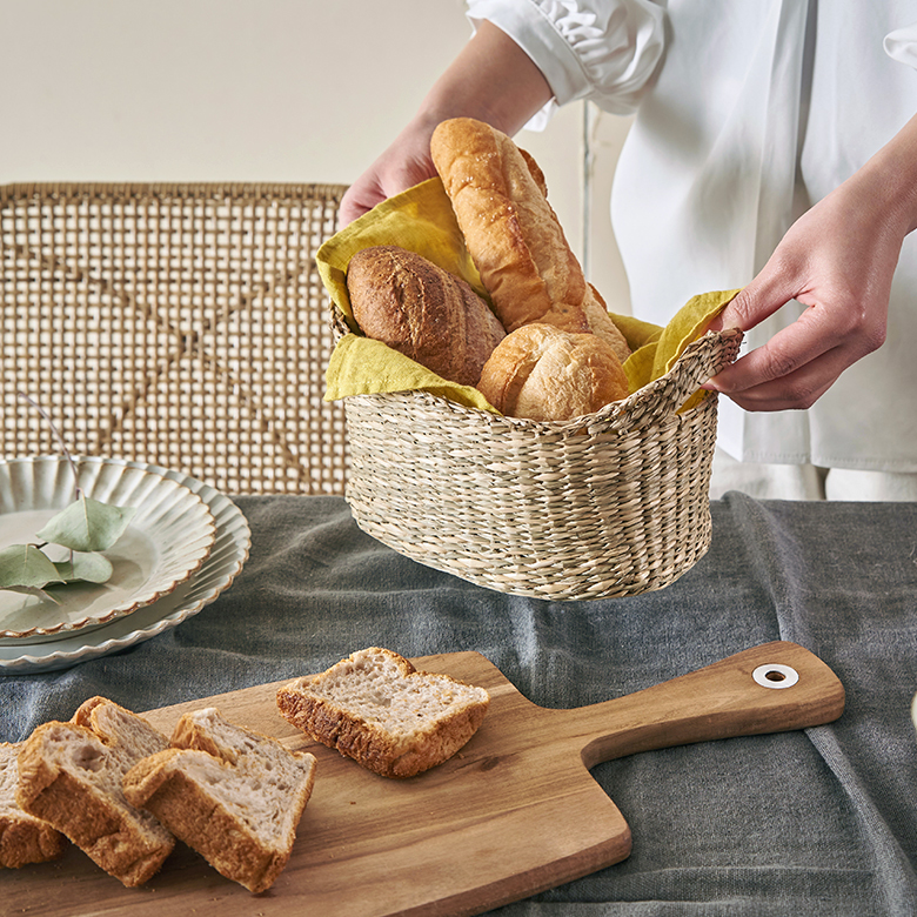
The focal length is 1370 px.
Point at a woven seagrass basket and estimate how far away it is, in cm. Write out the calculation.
Position in the image: (546, 484)
Endpoints: (348, 495), (708, 477)
Size in pixels = √((708 - 348)² + (495 - 477)²) = 360 px
True size ≈ 23.3 cm
Depth = focal length · true size / size in pixels = 1370 · 23.3 / 360 = 88.7 cm
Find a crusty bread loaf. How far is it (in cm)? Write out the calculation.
Position in the image: (515, 233)
Endpoints: (447, 122), (621, 360)
Size in pixels = √((621 - 447)² + (360 - 122)²) = 295 px
True size ≈ 21.2 cm
Depth = focal length · true size / size in pixels = 1370 · 21.2 / 295 = 98.5 cm
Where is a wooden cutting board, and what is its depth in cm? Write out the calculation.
Position in the image: (461, 801)
Endpoints: (8, 912), (843, 689)
Size in pixels = √((843 - 8)² + (912 - 689)²) = 864 px
True size ≈ 47.5 cm
Depth = focal length · true size / size in pixels = 1370 · 47.5 / 864 = 75.3 cm
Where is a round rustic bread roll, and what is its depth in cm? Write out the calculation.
Position in the image: (422, 312)
Endpoints: (350, 261), (487, 357)
Size in pixels = √((487 - 350)² + (357 - 261)²) = 167 px
True size ≈ 11.2 cm
Depth = focal length · true size / size in pixels = 1370 · 11.2 / 167 = 91.9 cm
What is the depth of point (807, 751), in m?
0.816
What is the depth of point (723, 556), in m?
1.026
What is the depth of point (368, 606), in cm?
95.9
